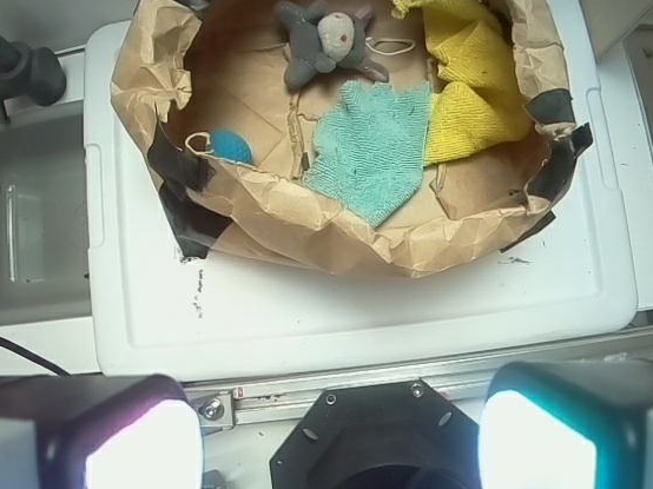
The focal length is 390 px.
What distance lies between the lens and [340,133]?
0.311m

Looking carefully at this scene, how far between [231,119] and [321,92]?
7.6cm

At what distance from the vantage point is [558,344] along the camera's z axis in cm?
30.4

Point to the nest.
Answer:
(358, 233)

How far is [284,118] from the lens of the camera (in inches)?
12.50

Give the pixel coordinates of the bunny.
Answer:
(324, 38)

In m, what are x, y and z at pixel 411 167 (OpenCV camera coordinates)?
(0.066, -0.060, 0.304)

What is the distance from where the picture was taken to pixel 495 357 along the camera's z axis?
0.304 meters

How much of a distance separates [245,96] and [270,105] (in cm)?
2.2

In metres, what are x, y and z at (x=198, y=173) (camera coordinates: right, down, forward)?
(-0.067, -0.037, 0.204)

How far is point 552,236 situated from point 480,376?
0.128m

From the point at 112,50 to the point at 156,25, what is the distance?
0.163 meters

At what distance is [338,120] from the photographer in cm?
31.2

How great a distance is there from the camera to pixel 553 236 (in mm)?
310

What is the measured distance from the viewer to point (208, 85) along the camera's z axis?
12.58 inches

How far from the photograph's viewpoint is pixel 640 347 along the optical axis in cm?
30.3
